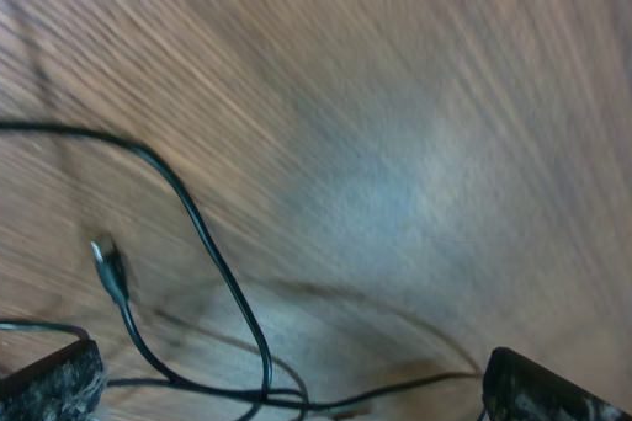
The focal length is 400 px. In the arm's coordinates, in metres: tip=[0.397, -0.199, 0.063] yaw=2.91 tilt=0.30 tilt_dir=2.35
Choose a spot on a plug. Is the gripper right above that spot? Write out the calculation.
Plug: pixel (110, 270)
Going straight down, the gripper lands at: (247, 201)
Offset right in the picture ≈ -0.055 m
Offset up in the picture ≈ -0.020 m
Picture right, in the arm's axes = (cos(yaw), sin(yaw)) = (cos(2.91), sin(2.91)) = (-0.973, 0.230)
Picture up, in the arm's axes = (-sin(yaw), cos(yaw)) = (-0.230, -0.973)
Move = offset right * picture right + offset up * picture up = -0.055 * (-0.973, 0.230) + (-0.020) * (-0.230, -0.973) = (0.058, 0.007) m
New position = tip + move = (0.397, -0.199) + (0.058, 0.007) = (0.455, -0.192) m
Distance to move = sqrt(0.058^2 + 0.007^2) = 0.058 m
Lined up (within 0.02 m)? 0.058 >= 0.02, so no
